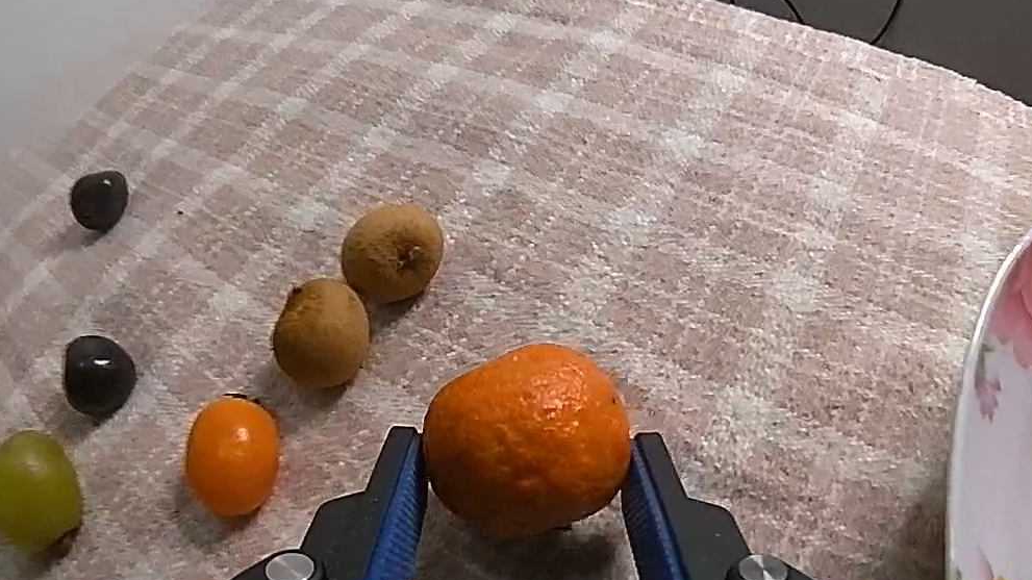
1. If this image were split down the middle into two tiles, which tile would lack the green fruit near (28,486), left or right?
Right.
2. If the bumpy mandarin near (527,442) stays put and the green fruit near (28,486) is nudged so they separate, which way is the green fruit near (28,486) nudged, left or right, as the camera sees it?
Left.
